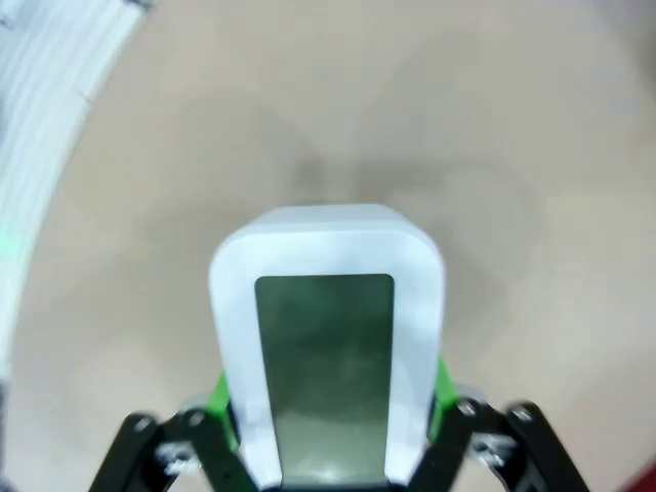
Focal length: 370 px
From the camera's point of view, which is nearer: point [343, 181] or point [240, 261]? point [240, 261]
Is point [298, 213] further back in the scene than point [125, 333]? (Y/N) N
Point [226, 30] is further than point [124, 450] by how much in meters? 0.089
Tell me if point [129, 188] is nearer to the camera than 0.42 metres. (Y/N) Y
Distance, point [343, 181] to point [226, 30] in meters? 0.111
